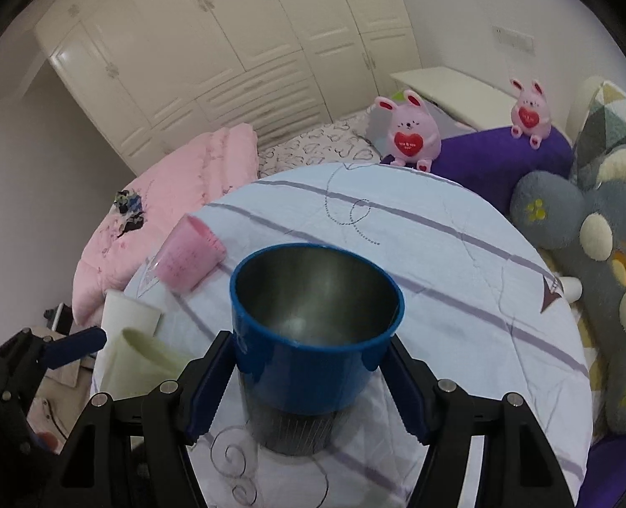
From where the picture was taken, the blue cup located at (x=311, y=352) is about 75 millimeters away.
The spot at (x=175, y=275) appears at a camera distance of 230 millimeters.
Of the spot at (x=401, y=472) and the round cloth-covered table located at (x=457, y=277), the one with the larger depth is the round cloth-covered table located at (x=457, y=277).
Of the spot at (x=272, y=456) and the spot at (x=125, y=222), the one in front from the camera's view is the spot at (x=272, y=456).
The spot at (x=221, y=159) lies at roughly 1007 millimeters from the camera.
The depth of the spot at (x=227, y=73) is 1308 millimeters.
